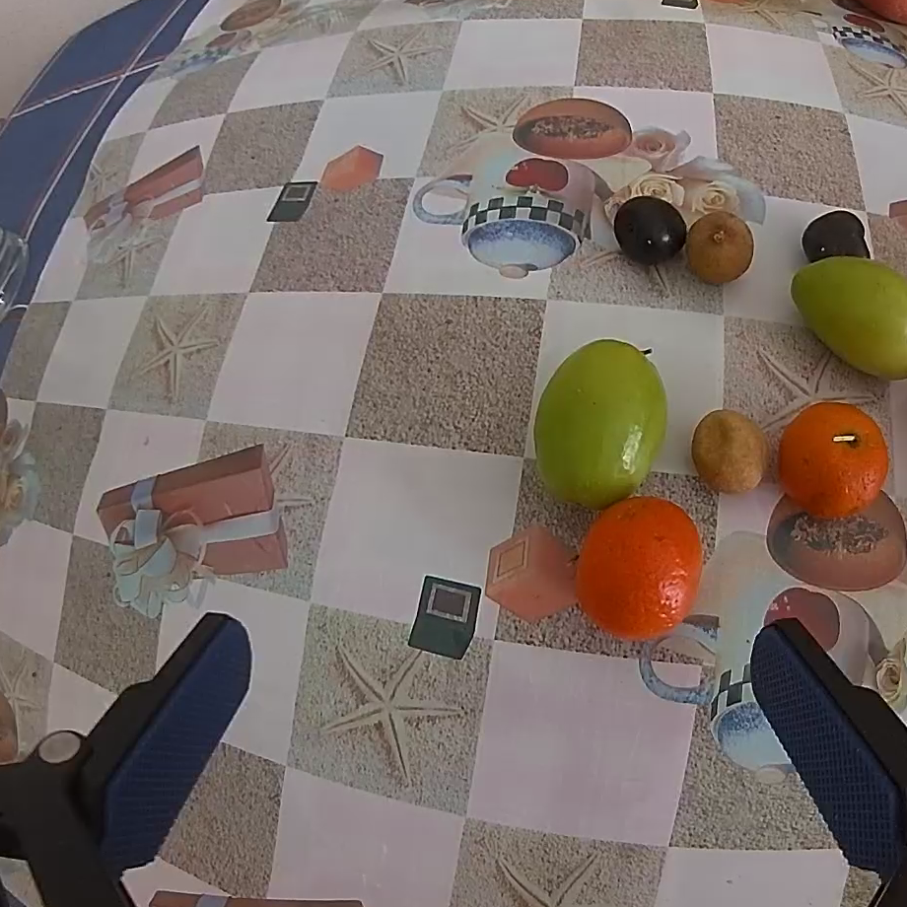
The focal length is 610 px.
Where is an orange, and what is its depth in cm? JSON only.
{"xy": [641, 558], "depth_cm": 15.4}
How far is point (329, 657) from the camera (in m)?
0.194
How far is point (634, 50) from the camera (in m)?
0.255
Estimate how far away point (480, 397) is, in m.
0.214
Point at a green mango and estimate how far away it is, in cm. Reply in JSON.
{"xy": [866, 310], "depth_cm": 16.6}
